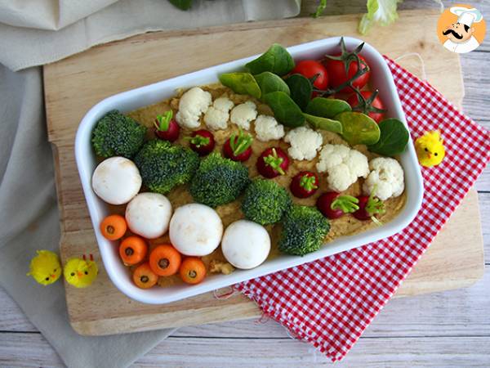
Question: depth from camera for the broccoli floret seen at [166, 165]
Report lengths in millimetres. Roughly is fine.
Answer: That's 658 millimetres.

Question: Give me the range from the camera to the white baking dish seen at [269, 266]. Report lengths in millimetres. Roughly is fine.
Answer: The white baking dish seen at [269, 266] sits about 663 millimetres away.

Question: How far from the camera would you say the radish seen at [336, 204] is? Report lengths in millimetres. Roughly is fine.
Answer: The radish seen at [336, 204] sits about 658 millimetres away.

